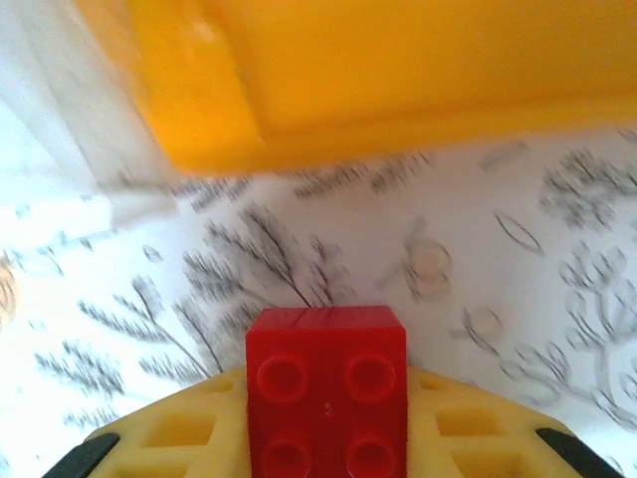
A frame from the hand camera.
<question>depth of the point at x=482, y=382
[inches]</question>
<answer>About 3.7 inches</answer>
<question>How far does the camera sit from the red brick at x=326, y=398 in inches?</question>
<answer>About 2.8 inches</answer>
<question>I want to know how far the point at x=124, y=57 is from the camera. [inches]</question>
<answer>About 1.8 inches</answer>
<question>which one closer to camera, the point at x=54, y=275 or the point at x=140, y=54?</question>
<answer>The point at x=140, y=54</answer>
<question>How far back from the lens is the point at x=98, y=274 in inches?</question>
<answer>About 3.9 inches</answer>
